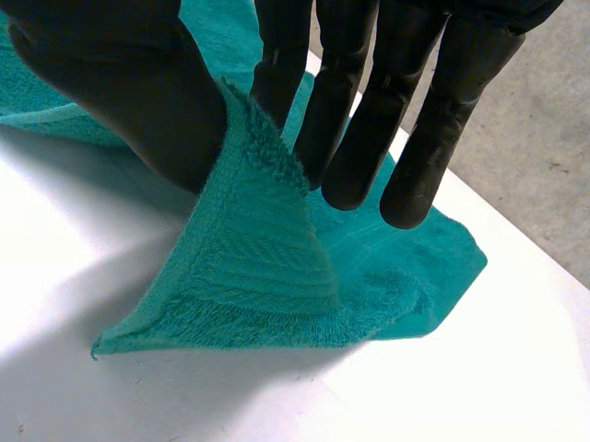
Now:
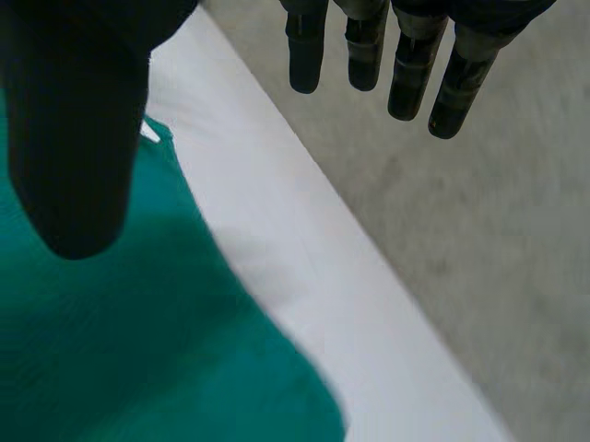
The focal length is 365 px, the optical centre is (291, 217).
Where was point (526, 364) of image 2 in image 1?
[535, 166]
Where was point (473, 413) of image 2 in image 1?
[490, 221]
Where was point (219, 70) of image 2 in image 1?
out of view
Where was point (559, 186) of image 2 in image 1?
out of view
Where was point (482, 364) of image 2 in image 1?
[494, 180]
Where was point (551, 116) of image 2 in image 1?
out of view
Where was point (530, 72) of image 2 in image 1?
out of view
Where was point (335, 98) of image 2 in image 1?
out of view
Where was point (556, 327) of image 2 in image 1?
[558, 121]
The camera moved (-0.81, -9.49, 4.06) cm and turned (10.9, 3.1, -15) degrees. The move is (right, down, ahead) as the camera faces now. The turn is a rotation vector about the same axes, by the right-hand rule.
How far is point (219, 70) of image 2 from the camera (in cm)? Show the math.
In image 1: out of view, so can't triangulate
Depth by eye ≈ 63.8 cm
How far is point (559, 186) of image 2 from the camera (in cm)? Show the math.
In image 1: out of view, so can't triangulate
Depth by eye ≈ 51.6 cm
